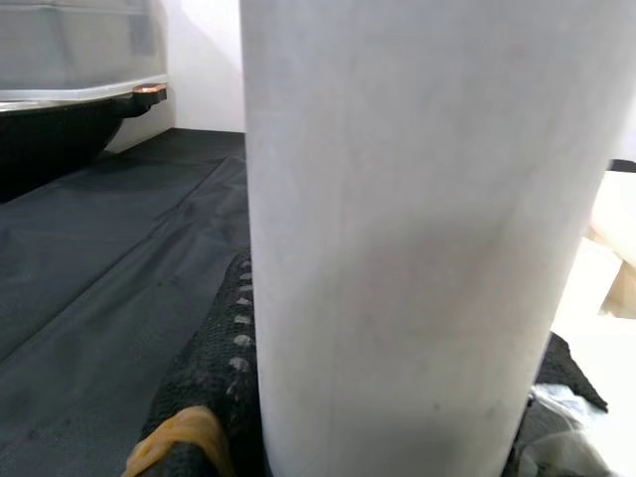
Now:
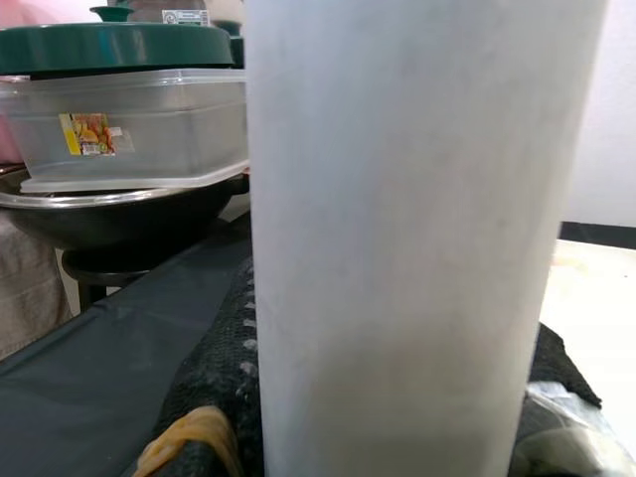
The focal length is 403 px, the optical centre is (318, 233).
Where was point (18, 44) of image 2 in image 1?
out of view
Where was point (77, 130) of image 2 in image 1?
out of view
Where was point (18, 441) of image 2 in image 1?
out of view
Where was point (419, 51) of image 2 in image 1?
out of view
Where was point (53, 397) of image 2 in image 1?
out of view
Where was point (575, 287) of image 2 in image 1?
hidden
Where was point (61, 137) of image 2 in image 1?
out of view
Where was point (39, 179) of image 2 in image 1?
out of view
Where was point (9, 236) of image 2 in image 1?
out of view
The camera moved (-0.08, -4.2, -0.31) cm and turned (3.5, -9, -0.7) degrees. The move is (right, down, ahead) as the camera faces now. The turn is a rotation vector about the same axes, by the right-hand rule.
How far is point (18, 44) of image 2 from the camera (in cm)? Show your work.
Match in image 1: out of view, so can't triangulate
Depth by eye ≈ 43.9 cm
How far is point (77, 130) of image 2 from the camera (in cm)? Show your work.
Match in image 1: out of view, so can't triangulate
Depth by eye ≈ 48.5 cm
